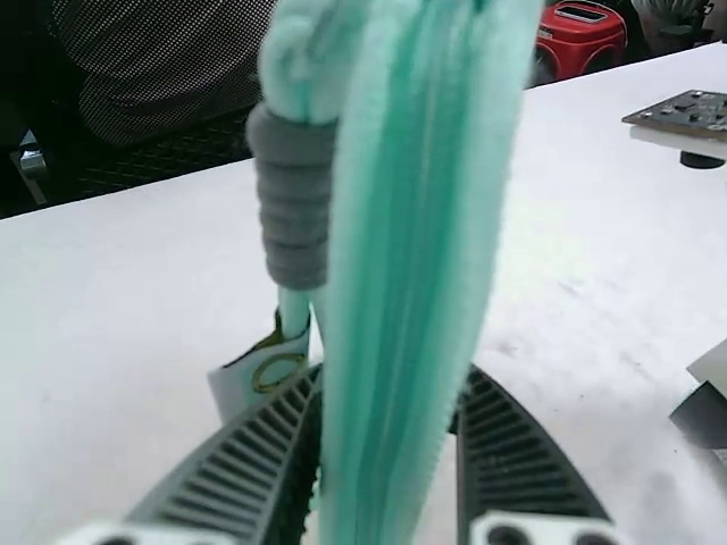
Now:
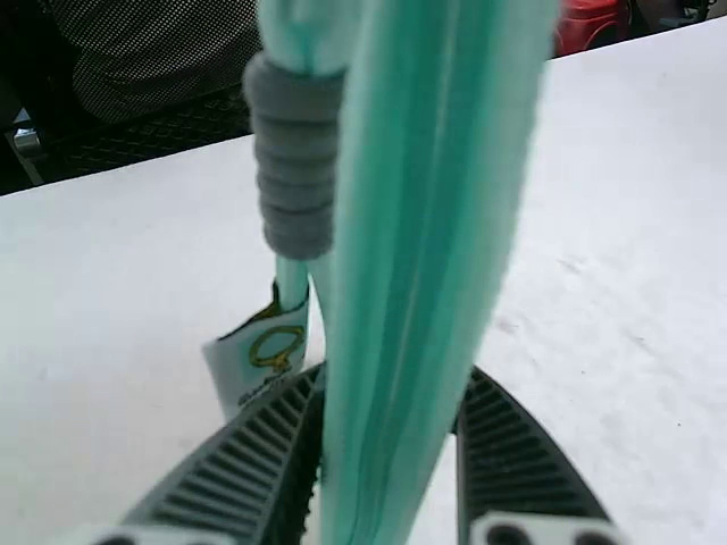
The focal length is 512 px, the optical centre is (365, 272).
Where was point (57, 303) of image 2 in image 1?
[62, 325]
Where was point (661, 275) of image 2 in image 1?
[659, 298]
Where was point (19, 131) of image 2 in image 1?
[26, 153]
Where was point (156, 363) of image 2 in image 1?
[159, 385]
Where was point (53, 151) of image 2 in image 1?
[59, 173]
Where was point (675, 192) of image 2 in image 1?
[671, 216]
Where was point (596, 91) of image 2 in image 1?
[593, 117]
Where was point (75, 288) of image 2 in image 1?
[80, 310]
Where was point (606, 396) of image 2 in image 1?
[605, 420]
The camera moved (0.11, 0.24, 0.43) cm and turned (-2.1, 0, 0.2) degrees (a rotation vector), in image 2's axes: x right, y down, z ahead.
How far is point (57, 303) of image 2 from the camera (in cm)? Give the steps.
In image 1: (62, 325)
Lens distortion: small
Without the rotation = (62, 325) rotated by (2.1, 0, -0.2) degrees = (63, 307)
Shift in x = 63 - 57 = 6 px, too small to triangulate
Depth ≈ 29.9 cm
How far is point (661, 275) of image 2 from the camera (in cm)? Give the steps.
In image 1: (659, 298)
Lens distortion: small
Without the rotation = (659, 298) rotated by (2.1, 0, -0.2) degrees = (659, 278)
Shift in y = 278 - 275 = 3 px, too small to triangulate
Depth ≈ 29.8 cm
